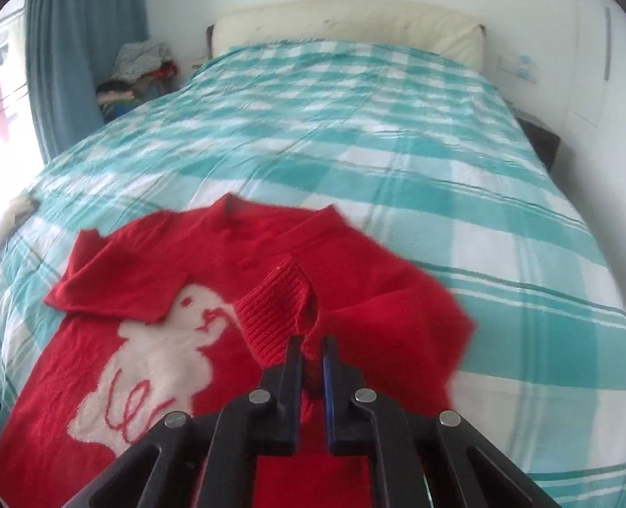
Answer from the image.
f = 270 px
Estimate, in the real 3D scene, the distance from the teal plaid bed @ <439, 182> to the spot at pixel <202, 385>. Reply in plain English. Answer: They're about 361 millimeters apart.
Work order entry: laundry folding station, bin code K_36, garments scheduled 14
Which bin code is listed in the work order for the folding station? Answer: Bin code K_36
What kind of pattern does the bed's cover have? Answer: It has a checked plaid pattern with crossing bands and thin stripes.
How far apart, point to point, are the spot at pixel <143, 317> and the spot at pixel <294, 46>? Reply in plain English. Answer: Roughly 1444 millimeters.
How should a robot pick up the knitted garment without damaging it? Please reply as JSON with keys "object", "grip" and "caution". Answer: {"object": "red sweater", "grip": "pinch a fold of the fabric gently between both fingers and lift slowly", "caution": "avoid snagging or stretching the knit"}
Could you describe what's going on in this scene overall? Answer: A two-fingered gripper is reaching toward a red sweater with a white animal design, laid on a bed with a teal and white plaid cover. One sleeve is folded across the sweater and its ribbed cuff is near the gripper's tips. Behind it are a pale headboard, a blue-grey curtain on the left and white walls.
Would you say the spot at pixel <510, 391> or the teal plaid bed @ <439, 182> is farther from the camera? Reply in plain English. Answer: It would be the teal plaid bed @ <439, 182>.
